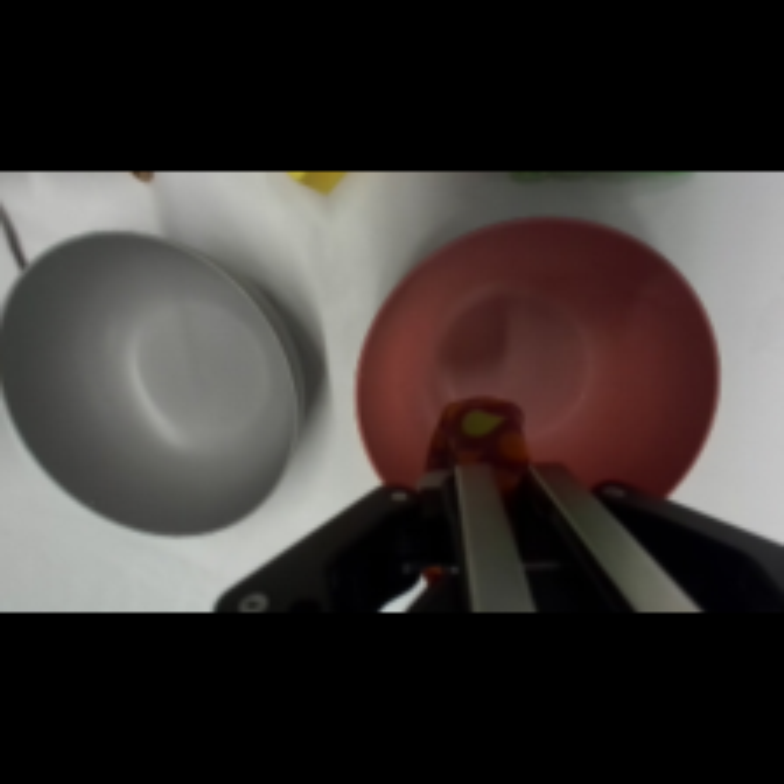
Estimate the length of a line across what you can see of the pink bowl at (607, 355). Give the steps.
True size ~ 16.3 cm
Edges: (366, 348), (716, 362)
Size in pixels = sqrt((716 - 366)**2 + (362 - 348)**2) = 350 px
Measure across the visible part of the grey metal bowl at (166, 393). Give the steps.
True size ~ 16.3 cm
Edges: (75, 494), (219, 270)
Size in pixels = sqrt((219 - 75)**2 + (494 - 270)**2) = 266 px
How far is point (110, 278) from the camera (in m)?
0.243
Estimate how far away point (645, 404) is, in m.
0.230
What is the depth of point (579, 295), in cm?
23.2
